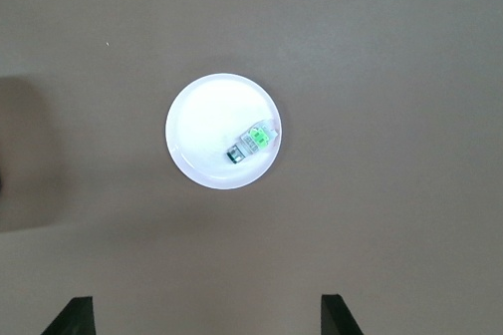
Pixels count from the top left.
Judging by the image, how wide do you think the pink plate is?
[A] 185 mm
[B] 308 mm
A
